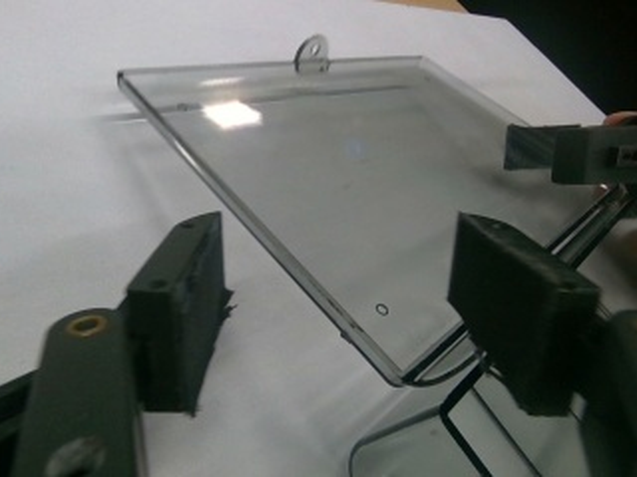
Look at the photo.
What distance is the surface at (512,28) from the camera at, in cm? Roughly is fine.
The camera is 49 centimeters from the surface at (512,28).

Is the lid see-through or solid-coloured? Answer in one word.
See-through

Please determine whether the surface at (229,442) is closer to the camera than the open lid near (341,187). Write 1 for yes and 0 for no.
1

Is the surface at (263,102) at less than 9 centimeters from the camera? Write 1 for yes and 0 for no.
0

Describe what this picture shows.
Black gripper fingers are near a clear plastic container with its lid open over a white surface, with part of a hand showing at the right edge.

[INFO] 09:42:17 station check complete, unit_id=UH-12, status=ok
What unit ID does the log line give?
The unit ID in the log line is UH-12.

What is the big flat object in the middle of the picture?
A clear plastic lid

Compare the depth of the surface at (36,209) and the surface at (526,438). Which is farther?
I'd go with the surface at (526,438).

